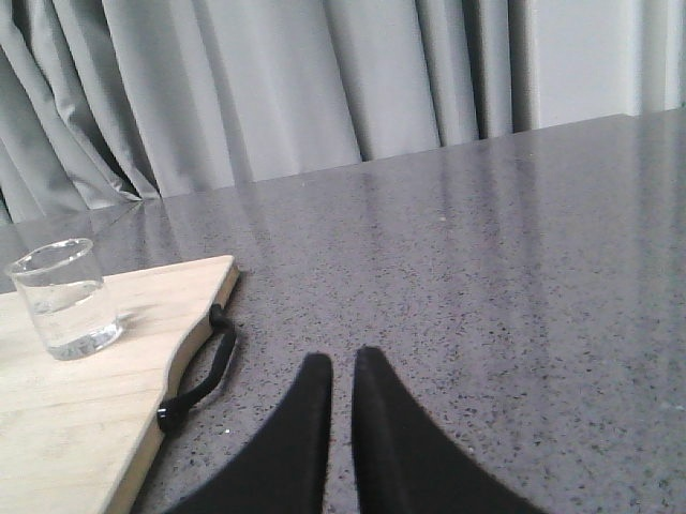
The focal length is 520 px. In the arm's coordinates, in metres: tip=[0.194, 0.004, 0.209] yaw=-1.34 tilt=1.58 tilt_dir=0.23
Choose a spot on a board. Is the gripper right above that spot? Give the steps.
Board: pixel (81, 436)
Where the gripper would land: (350, 388)
Gap right in the image ~ -0.141 m
Gap up in the image ~ 0.105 m (as if seen from straight overhead; perspective puts the point's pixel below the landing spot)
Image right, in the arm's axes = (cos(yaw), sin(yaw)) = (cos(-1.34), sin(-1.34)) = (0.229, -0.973)
Image up, in the arm's axes = (-sin(yaw), cos(yaw)) = (0.973, 0.229)
Move = gap right * image right + gap up * image up = -0.141 * (0.229, -0.973) + 0.105 * (0.973, 0.229) = (0.070, 0.161) m
Target = tip + move = (0.194, 0.004) + (0.070, 0.161) = (0.264, 0.165) m
Distance to move = sqrt(0.070**2 + 0.161**2) = 0.176 m
Lined up (within 0.02 m)? 0.176 >= 0.02, so no
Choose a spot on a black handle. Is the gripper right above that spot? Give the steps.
Black handle: pixel (173, 409)
Where the gripper would land: (350, 388)
Gap right in the image ~ -0.105 m
Gap up in the image ~ 0.122 m (as if seen from straight overhead; perspective puts the point's pixel below the landing spot)
Image right, in the arm's axes = (cos(yaw), sin(yaw)) = (cos(-1.34), sin(-1.34)) = (0.229, -0.973)
Image up, in the arm's axes = (-sin(yaw), cos(yaw)) = (0.973, 0.229)
Move = gap right * image right + gap up * image up = -0.105 * (0.229, -0.973) + 0.122 * (0.973, 0.229) = (0.095, 0.130) m
Target = tip + move = (0.194, 0.004) + (0.095, 0.130) = (0.289, 0.134) m
Distance to move = sqrt(0.095**2 + 0.130**2) = 0.161 m
Lined up (within 0.02 m)? 0.161 >= 0.02, so no
